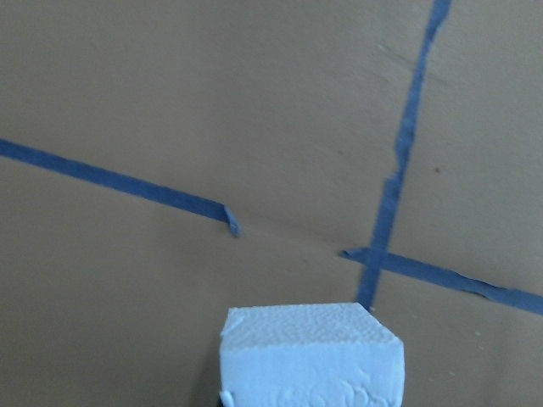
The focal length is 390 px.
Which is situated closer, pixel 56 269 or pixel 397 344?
pixel 397 344

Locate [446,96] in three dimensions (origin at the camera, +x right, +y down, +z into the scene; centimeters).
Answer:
(10.0, -6.1, 22.6)

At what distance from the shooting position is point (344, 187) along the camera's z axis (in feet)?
0.741

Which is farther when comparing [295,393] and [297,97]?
[297,97]

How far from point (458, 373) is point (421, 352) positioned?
2.3 centimetres

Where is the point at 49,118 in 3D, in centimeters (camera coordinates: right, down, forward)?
(-13.6, -5.1, 23.9)

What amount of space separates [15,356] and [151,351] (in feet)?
0.270

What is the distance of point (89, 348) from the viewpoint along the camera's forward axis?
22.9 cm

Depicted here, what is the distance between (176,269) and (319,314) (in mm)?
112

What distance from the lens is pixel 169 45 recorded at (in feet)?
0.778

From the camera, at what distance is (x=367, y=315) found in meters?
0.145

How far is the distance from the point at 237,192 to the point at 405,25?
0.139 m

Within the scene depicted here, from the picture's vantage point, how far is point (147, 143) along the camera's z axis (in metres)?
0.234

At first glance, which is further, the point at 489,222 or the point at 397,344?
the point at 489,222

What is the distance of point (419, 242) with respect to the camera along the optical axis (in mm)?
222

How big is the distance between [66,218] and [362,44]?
20.4cm

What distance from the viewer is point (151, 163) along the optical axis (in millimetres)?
233

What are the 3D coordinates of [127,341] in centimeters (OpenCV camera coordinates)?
(-8.4, 8.1, 22.8)

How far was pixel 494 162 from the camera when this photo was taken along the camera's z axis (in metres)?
0.222

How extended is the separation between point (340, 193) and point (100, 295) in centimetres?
15.2

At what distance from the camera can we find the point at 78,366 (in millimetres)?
228
